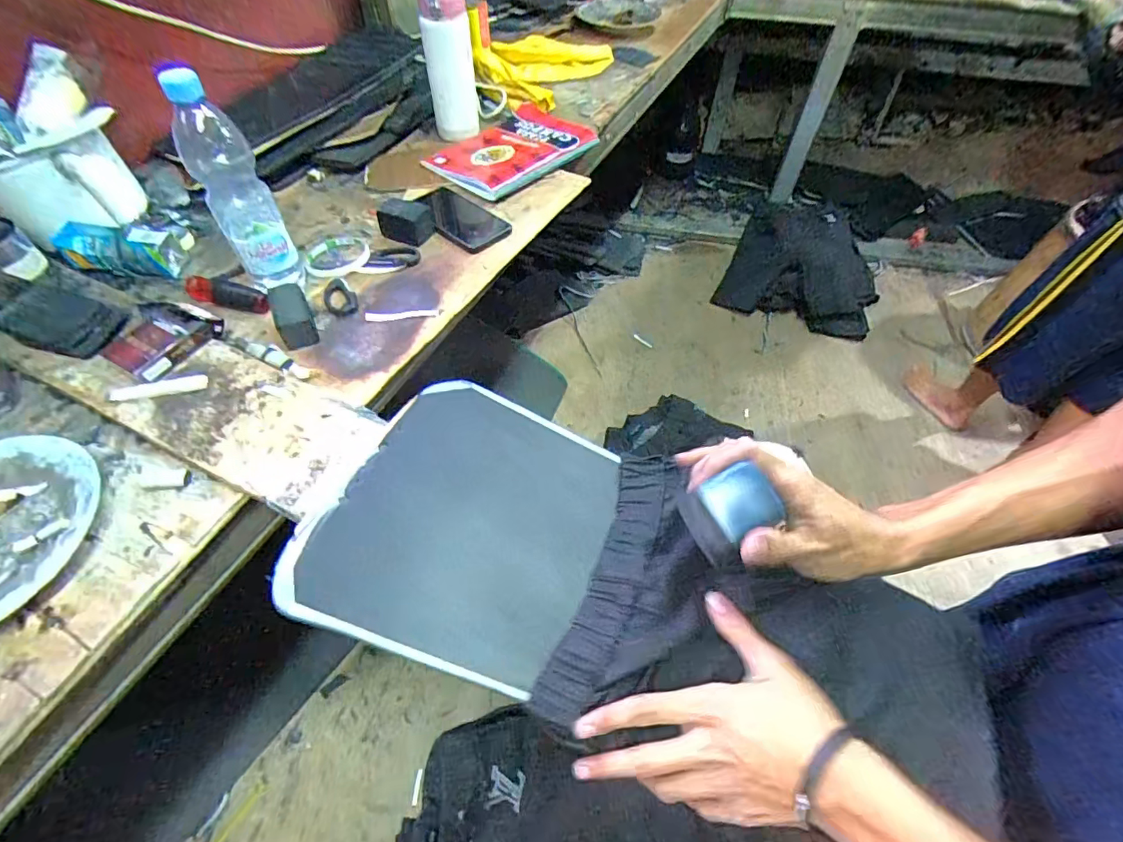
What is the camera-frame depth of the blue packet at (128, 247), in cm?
64.6
